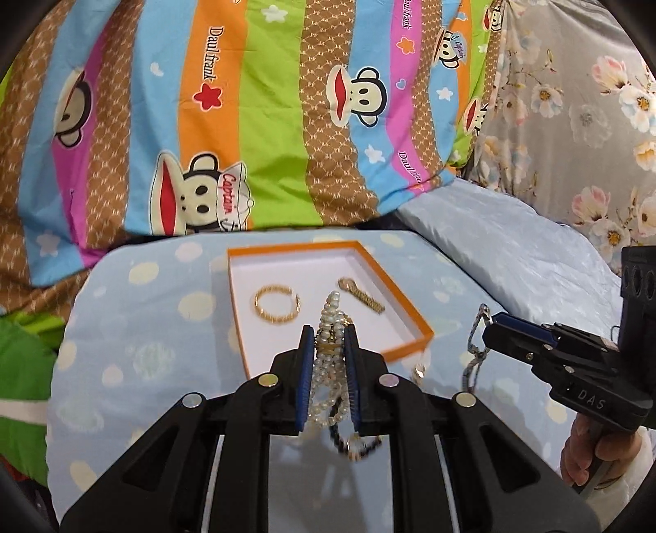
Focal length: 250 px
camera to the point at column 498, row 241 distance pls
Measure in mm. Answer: 528
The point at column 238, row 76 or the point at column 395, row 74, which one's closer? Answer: point at column 238, row 76
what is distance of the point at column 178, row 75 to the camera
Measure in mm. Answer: 325
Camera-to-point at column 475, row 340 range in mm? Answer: 293
